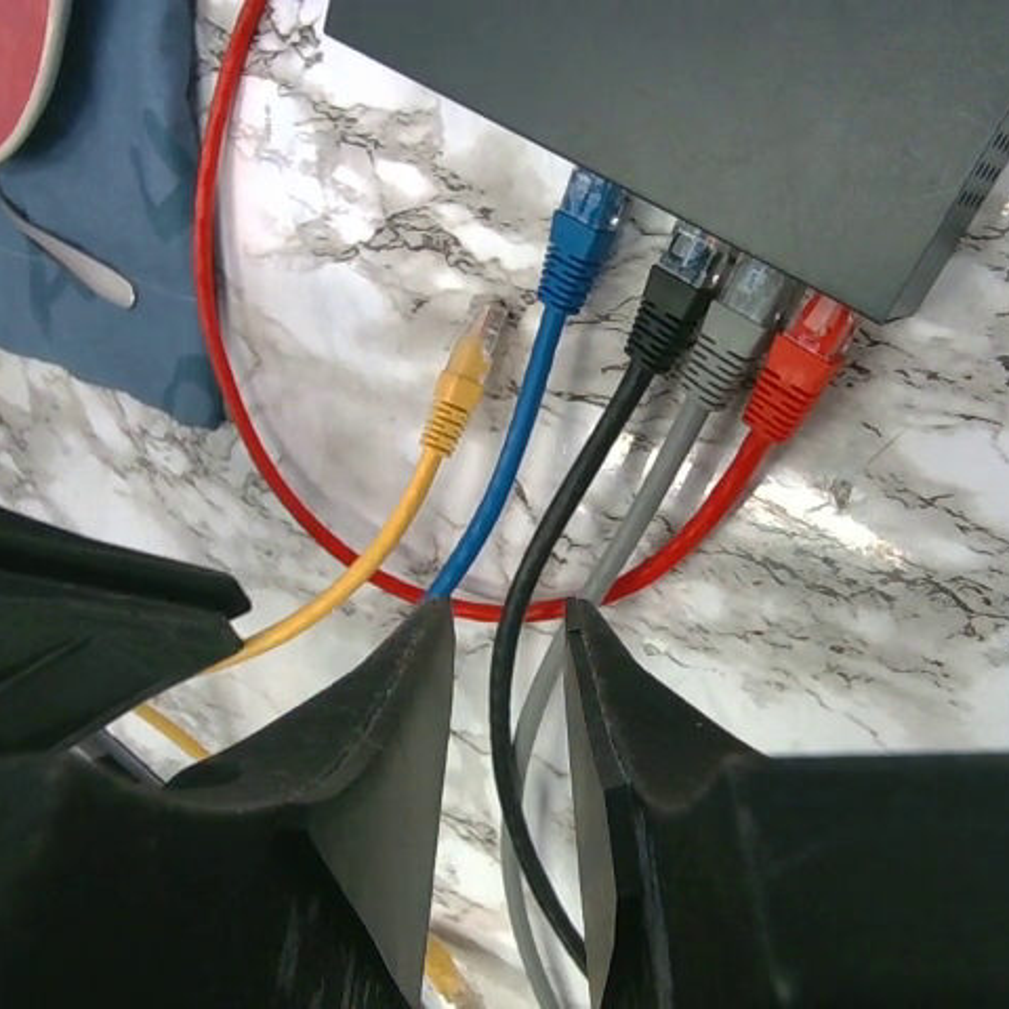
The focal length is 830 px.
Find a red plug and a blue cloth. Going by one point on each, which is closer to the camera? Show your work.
Red plug: at (801, 366), depth ≈ 16.7 cm
Blue cloth: at (101, 173), depth ≈ 30.4 cm
Comparison: 16.7 < 30.4
Closer: red plug
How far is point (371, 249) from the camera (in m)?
0.250
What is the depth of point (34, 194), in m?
0.339
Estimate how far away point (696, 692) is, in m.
0.221
